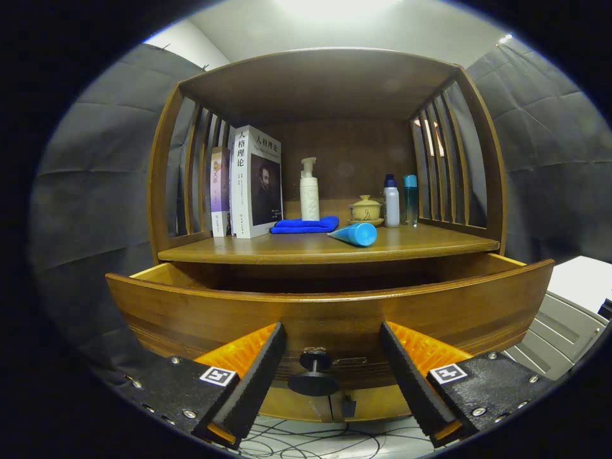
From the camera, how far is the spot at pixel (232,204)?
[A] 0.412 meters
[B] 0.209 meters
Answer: A
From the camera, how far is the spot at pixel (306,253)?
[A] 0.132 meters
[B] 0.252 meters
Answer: B
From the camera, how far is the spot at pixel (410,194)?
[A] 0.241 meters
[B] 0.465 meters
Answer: B
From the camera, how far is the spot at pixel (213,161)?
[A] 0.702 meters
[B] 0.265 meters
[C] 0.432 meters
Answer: C
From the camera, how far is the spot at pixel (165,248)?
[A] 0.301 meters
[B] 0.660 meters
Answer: A
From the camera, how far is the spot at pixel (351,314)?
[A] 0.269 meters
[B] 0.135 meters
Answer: B
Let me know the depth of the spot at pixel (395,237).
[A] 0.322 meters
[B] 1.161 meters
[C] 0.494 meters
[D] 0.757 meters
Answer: A
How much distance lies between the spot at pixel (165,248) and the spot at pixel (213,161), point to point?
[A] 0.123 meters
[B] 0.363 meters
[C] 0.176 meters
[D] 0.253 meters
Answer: D
